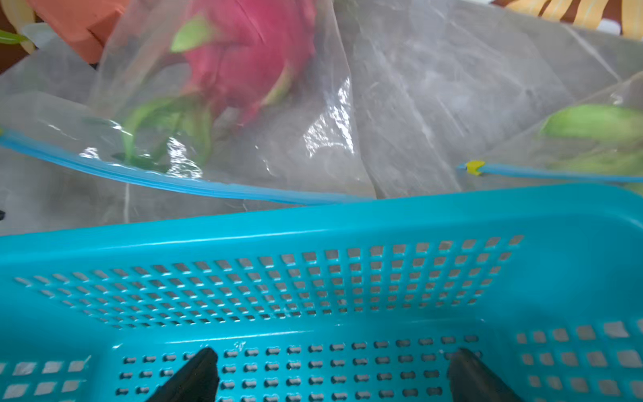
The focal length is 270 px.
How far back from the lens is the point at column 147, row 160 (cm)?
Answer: About 19.0 cm from the camera.
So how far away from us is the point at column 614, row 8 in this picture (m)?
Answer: The depth is 0.300 m.
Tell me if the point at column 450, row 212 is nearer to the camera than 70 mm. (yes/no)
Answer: no
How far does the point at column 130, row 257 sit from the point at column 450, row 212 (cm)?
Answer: The distance is about 14.0 cm.
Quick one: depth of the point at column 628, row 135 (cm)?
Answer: Its depth is about 18.0 cm.
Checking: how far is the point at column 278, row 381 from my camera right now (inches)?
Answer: Looks like 7.0 in.
